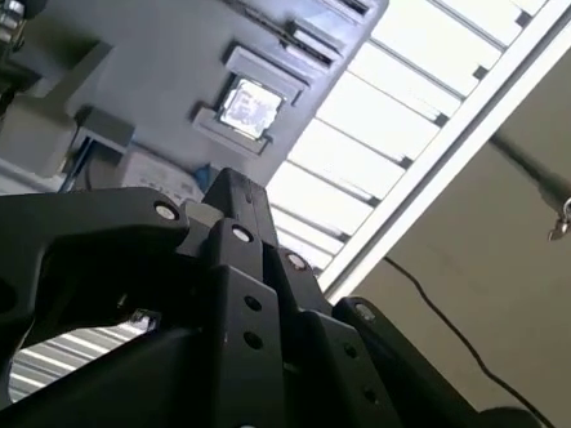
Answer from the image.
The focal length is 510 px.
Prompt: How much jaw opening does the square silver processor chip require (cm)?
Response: 3.6 cm

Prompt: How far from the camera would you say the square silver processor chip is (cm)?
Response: 34.2 cm

